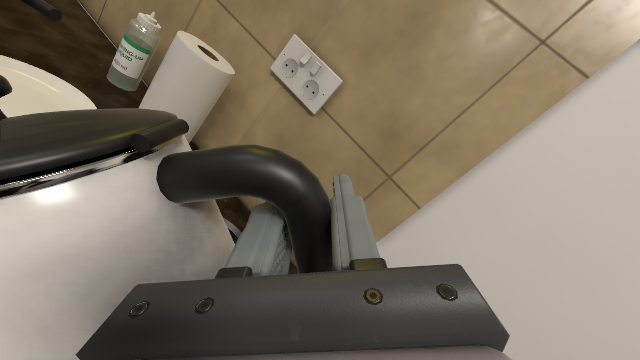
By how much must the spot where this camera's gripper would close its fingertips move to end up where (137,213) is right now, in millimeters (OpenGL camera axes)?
(-66, -3, 64)

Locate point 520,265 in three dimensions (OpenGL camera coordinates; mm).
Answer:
(343, -146, -390)

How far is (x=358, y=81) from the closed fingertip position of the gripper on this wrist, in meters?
0.36

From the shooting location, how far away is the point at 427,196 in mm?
421

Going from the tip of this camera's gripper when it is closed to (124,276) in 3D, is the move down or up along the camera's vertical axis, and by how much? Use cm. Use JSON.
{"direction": "down", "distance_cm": 2.6}

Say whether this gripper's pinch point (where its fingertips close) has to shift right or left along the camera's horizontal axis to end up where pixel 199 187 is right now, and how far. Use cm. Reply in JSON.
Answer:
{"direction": "left", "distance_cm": 4.6}

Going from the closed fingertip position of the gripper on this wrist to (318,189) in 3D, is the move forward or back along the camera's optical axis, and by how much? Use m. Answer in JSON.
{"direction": "back", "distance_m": 0.049}

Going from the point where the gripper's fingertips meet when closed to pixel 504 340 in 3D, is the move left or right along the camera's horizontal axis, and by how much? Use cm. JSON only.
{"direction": "right", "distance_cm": 4.2}

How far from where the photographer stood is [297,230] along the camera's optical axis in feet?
0.35

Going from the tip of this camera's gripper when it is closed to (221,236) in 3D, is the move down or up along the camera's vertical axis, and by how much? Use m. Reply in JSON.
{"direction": "down", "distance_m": 0.024}

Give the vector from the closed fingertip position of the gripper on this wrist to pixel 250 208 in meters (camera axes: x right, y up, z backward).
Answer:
(-0.167, -0.060, -0.411)

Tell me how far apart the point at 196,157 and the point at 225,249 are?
0.07 m

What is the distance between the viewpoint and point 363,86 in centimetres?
43.7

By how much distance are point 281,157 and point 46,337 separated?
98mm

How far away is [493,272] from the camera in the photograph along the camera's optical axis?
406 millimetres

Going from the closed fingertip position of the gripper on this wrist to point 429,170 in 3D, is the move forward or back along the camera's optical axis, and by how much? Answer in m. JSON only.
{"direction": "forward", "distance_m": 0.261}

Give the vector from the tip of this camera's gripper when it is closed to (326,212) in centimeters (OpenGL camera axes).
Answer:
(0.8, -0.5, 4.6)

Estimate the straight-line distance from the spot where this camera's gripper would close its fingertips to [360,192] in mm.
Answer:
323

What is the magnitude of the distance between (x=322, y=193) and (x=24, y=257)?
98mm

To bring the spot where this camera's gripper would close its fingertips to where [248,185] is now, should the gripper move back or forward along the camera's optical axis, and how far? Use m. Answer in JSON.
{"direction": "back", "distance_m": 0.057}
